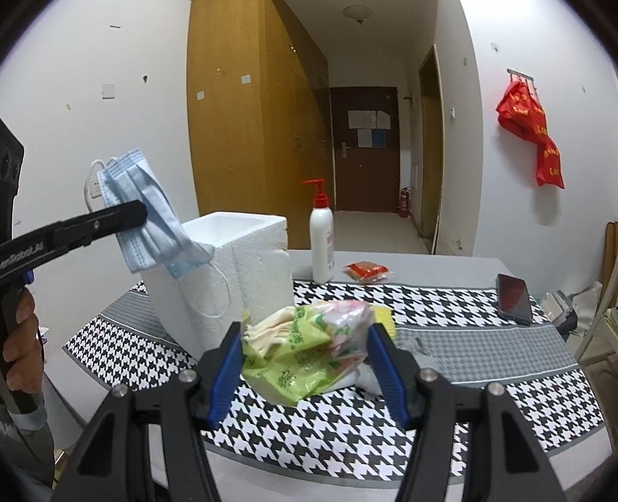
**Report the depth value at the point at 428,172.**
About 243.9 cm.

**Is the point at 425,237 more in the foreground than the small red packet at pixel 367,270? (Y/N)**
N

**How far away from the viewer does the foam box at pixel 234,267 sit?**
It's 27.6 cm away.

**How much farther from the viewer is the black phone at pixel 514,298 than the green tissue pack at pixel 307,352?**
It's 24.1 cm deeper.

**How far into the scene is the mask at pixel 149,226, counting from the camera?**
About 14.4 cm.

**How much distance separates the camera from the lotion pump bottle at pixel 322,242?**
Depth: 45.2 cm.

